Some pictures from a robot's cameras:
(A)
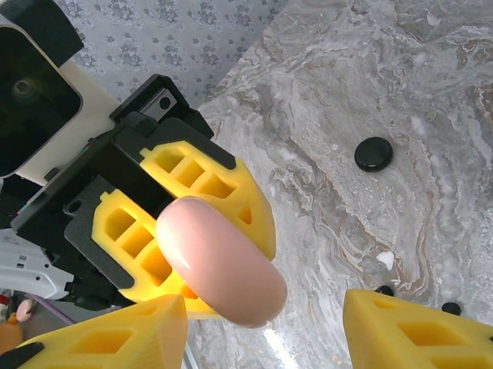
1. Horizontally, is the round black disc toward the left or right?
Right
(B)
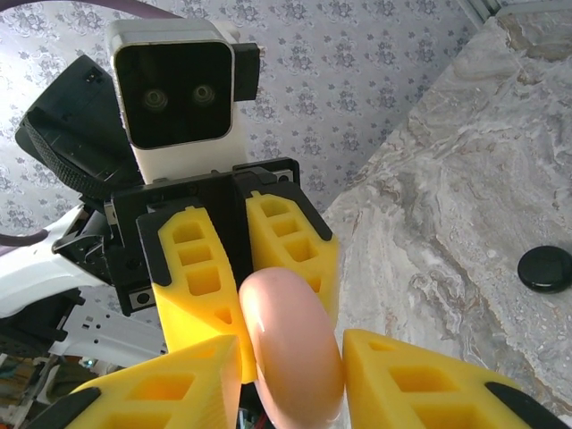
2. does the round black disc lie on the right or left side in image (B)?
Right
